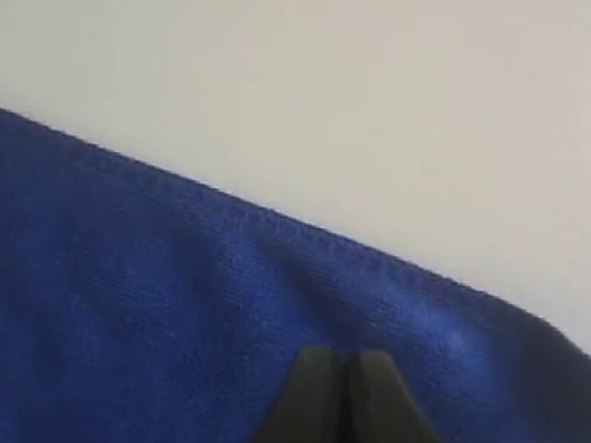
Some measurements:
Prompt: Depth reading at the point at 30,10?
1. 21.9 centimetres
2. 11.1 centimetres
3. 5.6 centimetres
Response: 1

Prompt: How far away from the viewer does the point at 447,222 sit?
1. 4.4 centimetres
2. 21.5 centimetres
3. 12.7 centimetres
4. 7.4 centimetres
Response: 2

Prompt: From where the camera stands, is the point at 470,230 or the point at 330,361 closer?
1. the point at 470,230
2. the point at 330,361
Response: 2

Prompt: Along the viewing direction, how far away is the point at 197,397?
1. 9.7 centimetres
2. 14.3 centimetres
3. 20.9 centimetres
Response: 3

